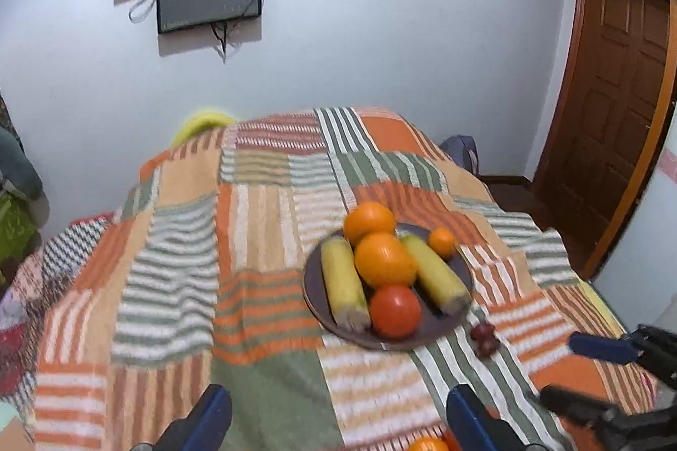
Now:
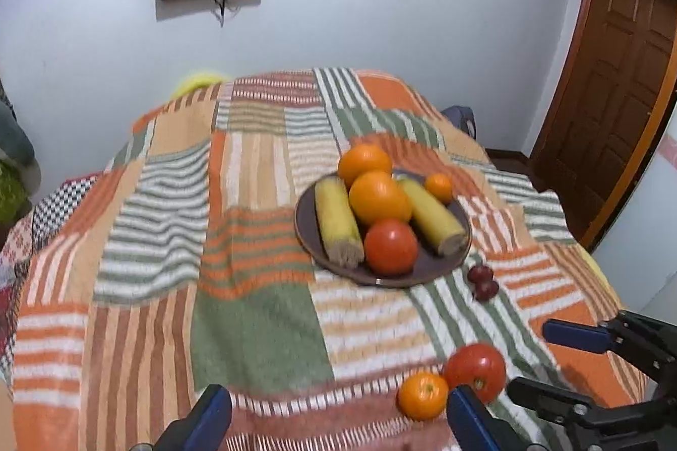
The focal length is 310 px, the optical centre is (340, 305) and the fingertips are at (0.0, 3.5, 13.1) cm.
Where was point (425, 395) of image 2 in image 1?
out of view
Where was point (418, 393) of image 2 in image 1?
out of view
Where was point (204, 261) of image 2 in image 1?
[217, 325]
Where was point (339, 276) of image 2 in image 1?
[346, 341]
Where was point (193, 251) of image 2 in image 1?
[206, 315]
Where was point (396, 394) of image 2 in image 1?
out of view
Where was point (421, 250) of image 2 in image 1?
[425, 310]
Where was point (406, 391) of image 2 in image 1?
out of view
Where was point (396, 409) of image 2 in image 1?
out of view
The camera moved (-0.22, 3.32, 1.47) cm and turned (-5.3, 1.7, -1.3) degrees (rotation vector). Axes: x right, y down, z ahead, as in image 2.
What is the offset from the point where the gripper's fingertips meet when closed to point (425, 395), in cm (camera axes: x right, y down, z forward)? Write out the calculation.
Match in image 1: out of view, so can't triangulate
Estimated depth ≈ 19.1 cm
Right of the camera ≈ 5.6 cm
Down from the camera ≈ 5.9 cm
Offset = (right, down, depth) - fingertips = (5.6, 5.9, 19.1) - (0.0, 3.5, 13.1) = (5.6, 2.4, 6.0) cm
Would the fingertips close on that exact spot? no
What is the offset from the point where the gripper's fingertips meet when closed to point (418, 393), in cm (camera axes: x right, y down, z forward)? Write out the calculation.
Match in image 1: out of view, so can't triangulate
Estimated depth ≈ 19.2 cm
Right of the camera ≈ 5.1 cm
Down from the camera ≈ 5.7 cm
Offset = (right, down, depth) - fingertips = (5.1, 5.7, 19.2) - (0.0, 3.5, 13.1) = (5.1, 2.2, 6.1) cm
Would the fingertips close on that exact spot? no
